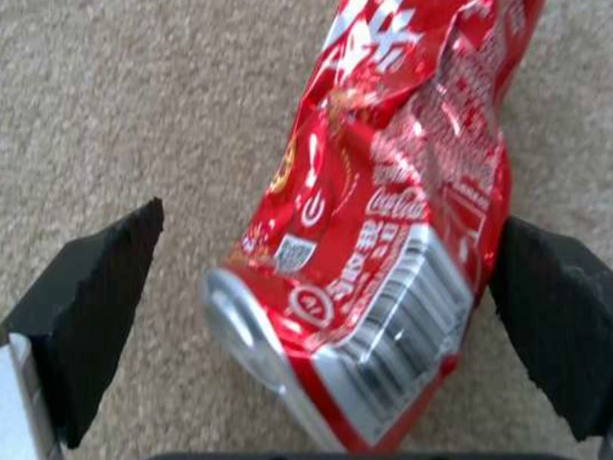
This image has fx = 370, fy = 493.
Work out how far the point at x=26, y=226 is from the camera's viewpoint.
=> 0.135m
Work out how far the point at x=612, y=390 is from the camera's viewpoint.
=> 0.079m
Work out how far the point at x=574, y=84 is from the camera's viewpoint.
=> 0.153m
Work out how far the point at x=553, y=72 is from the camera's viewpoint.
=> 0.154m
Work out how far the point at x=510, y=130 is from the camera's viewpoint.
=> 0.148m
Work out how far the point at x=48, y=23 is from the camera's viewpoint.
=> 0.156m
